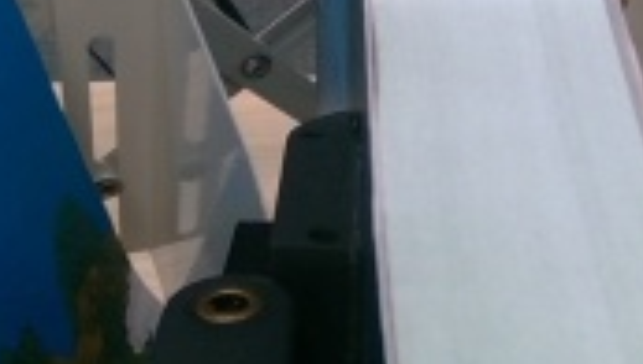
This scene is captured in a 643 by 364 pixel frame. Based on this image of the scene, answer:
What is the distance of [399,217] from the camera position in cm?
6.8

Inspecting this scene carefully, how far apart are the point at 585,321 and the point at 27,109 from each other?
0.485 ft

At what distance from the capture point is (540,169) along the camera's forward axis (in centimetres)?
7.0

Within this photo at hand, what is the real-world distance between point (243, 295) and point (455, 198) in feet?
0.085

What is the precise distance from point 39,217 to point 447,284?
14.8cm

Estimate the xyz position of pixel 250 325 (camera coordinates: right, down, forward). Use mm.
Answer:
(-7, 14, 78)

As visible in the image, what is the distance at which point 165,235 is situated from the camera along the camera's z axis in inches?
10.04

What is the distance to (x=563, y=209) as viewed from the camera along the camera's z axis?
67 millimetres

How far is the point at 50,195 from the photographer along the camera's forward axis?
196 millimetres

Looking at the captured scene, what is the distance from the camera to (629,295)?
6.4 centimetres

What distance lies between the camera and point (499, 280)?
65 millimetres

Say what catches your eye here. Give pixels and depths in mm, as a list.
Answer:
- pale page block (514,180): 69 mm

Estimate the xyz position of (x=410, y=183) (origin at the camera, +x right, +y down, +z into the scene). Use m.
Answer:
(0.008, 0.000, 0.070)

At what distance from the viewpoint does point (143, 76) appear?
20.9 cm
